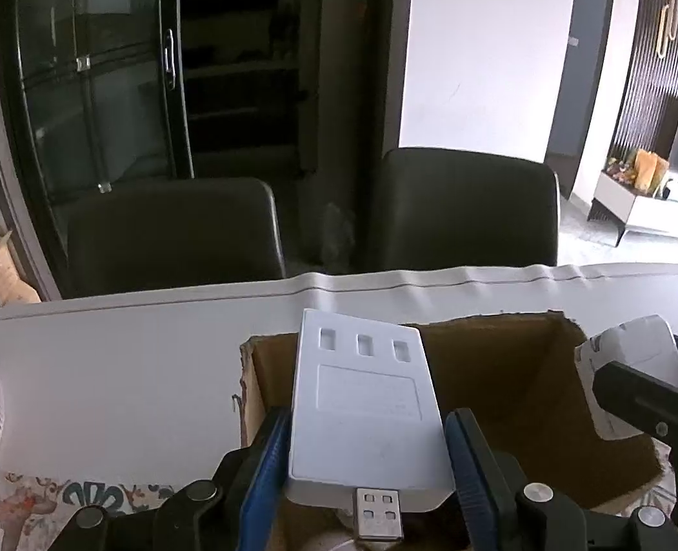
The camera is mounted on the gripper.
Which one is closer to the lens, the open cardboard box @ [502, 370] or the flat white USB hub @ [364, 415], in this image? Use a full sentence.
Between the flat white USB hub @ [364, 415] and the open cardboard box @ [502, 370], the nearer to the camera turns out to be the flat white USB hub.
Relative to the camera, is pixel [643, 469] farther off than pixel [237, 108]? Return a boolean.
false
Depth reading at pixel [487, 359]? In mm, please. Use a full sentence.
In this image, the depth of pixel [487, 359] is roughly 278 mm.
